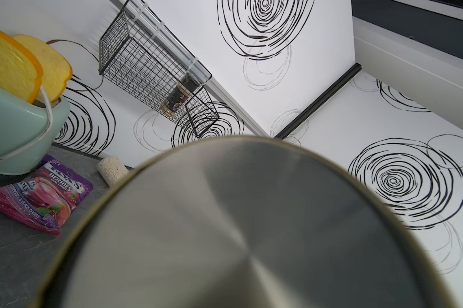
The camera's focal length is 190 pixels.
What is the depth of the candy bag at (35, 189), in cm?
40.6
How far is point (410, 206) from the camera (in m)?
0.672
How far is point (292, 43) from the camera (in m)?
0.691
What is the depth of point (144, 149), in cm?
72.4
